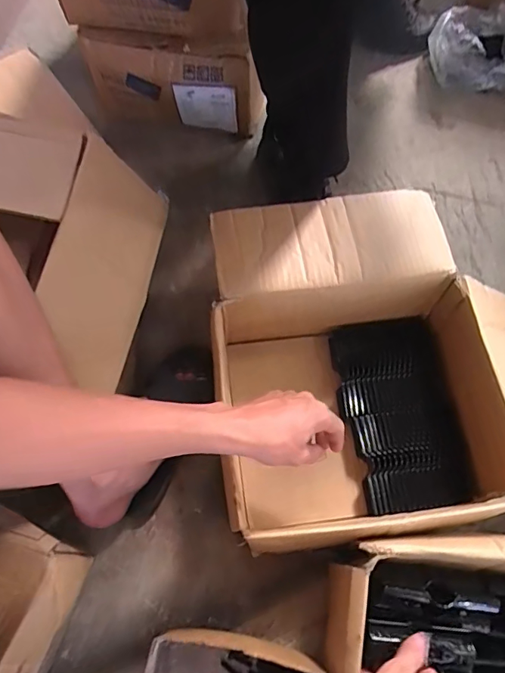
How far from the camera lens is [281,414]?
45.6 cm

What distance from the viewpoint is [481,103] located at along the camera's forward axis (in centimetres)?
91.7

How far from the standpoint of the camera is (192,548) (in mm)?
588

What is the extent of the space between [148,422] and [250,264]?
0.935 feet

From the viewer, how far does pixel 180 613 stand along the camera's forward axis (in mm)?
563

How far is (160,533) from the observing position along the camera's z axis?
603 mm

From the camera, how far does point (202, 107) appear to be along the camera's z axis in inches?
33.23

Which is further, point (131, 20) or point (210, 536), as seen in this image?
point (131, 20)

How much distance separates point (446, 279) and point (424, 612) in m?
0.40

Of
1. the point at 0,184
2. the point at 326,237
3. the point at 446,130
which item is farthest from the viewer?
the point at 446,130

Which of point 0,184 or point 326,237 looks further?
point 326,237

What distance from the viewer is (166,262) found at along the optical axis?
791mm

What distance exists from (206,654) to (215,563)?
106mm

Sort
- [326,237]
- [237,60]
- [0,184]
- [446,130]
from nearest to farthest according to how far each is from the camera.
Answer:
[0,184], [326,237], [237,60], [446,130]

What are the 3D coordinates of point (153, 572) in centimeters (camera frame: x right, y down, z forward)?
(-12.8, 30.5, 58.0)

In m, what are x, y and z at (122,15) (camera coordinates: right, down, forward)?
(-0.198, -0.482, 0.798)

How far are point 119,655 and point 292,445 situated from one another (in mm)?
370

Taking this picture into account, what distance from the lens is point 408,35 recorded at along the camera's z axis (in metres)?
0.95

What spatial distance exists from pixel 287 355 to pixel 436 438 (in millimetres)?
235

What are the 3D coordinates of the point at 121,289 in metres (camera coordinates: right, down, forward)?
(-0.162, -0.055, 0.603)

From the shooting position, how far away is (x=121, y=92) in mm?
850

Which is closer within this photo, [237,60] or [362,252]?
[362,252]

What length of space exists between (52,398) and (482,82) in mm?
932
